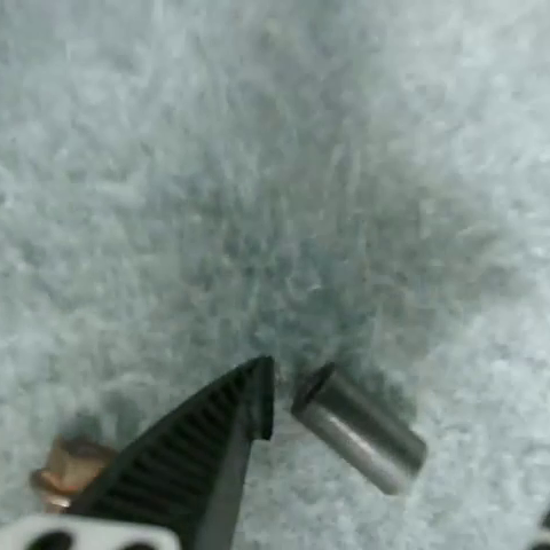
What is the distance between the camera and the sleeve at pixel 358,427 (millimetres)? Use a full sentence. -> In camera coordinates, the sleeve at pixel 358,427 has a depth of 129 mm.
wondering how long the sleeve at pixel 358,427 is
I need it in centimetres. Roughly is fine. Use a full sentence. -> The longest measurement of the sleeve at pixel 358,427 is around 4 cm.
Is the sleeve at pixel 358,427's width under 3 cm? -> Yep
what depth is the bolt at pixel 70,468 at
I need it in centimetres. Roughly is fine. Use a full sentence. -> From where the picture was taken, the bolt at pixel 70,468 is about 11 cm away.
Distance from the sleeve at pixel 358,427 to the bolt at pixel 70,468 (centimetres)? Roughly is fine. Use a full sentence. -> The segment joining the bolt at pixel 70,468 and the sleeve at pixel 358,427 has a length of 7 cm.
